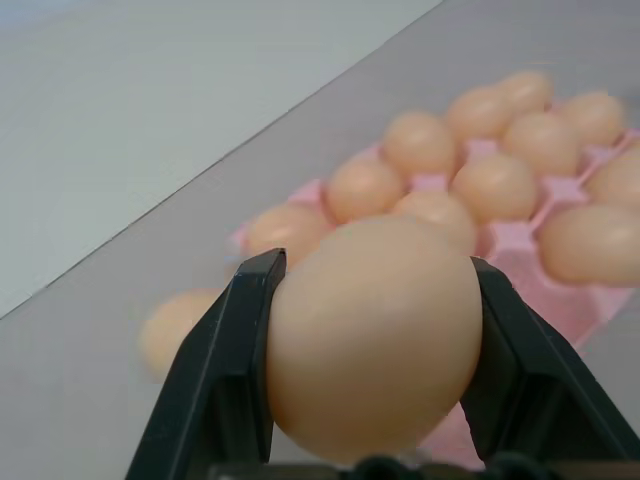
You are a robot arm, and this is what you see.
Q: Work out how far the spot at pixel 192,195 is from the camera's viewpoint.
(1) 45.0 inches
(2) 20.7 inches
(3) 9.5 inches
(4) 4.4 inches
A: (3) 9.5 inches
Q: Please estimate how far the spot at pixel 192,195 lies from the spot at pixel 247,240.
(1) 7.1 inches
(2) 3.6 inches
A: (2) 3.6 inches
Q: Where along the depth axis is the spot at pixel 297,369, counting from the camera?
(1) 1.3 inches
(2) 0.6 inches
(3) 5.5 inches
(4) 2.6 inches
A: (4) 2.6 inches
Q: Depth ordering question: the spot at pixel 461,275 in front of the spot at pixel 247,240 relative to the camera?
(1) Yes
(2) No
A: (1) Yes
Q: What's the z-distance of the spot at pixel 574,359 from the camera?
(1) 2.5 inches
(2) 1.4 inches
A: (1) 2.5 inches
